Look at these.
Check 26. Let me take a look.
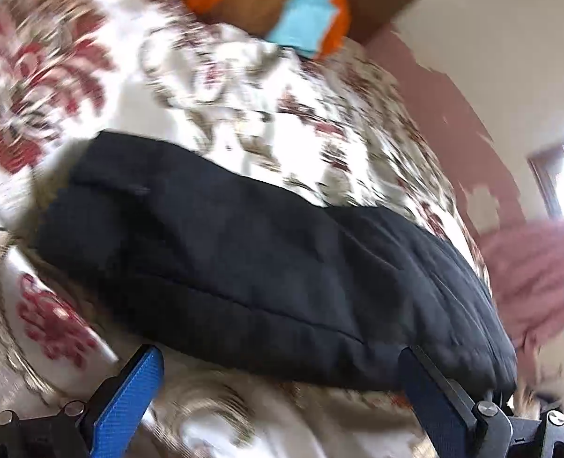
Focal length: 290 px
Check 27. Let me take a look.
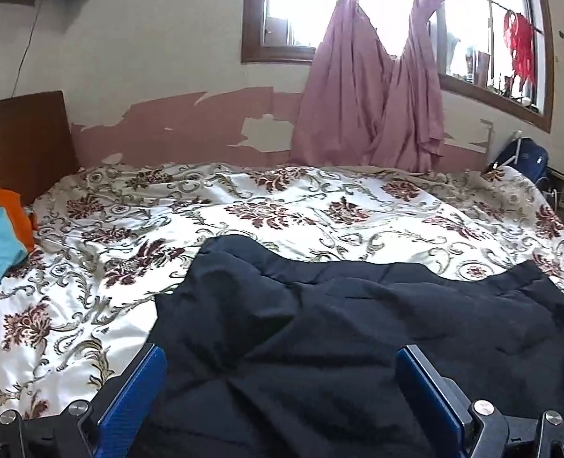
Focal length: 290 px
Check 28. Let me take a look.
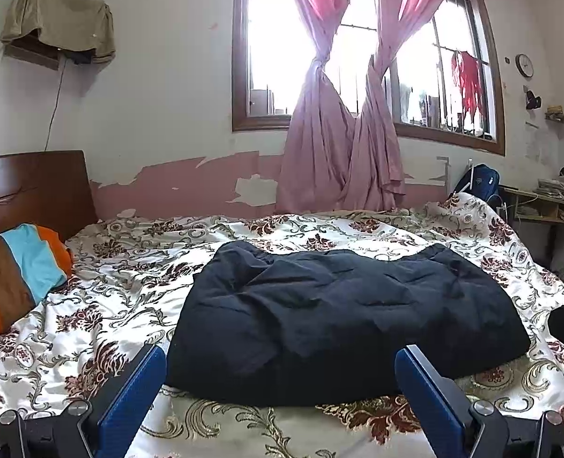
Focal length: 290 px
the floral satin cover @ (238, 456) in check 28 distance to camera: 236 millimeters.
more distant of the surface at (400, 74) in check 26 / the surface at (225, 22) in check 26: The surface at (400, 74) in check 26.
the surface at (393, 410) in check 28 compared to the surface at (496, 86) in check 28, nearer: The surface at (393, 410) in check 28.
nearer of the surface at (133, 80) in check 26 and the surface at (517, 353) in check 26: The surface at (133, 80) in check 26.
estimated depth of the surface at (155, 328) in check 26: 112 millimeters.
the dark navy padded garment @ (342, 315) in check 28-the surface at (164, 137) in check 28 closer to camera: The dark navy padded garment @ (342, 315) in check 28.
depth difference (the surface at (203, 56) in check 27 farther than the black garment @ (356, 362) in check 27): 934 millimeters.
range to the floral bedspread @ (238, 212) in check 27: 615 millimeters.
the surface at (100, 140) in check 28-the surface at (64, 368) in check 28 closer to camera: The surface at (64, 368) in check 28.
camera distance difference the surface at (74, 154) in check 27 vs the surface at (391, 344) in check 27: 958 millimeters.
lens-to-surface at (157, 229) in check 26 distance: 119 millimeters.
